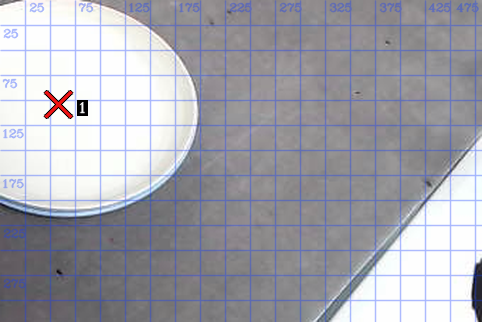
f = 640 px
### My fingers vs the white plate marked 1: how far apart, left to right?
left: 0.146 m

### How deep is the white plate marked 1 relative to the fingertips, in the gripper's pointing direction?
0.392 m

